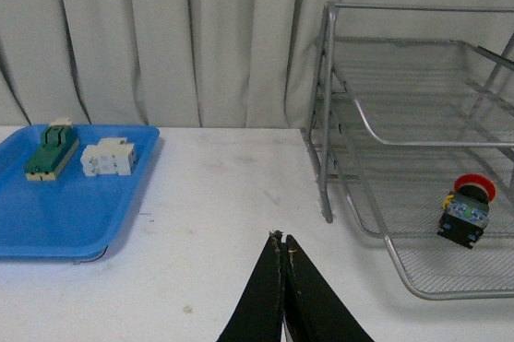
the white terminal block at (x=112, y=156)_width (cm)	8
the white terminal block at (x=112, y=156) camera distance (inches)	23
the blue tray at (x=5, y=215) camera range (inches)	21
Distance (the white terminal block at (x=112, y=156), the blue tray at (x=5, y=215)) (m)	0.17
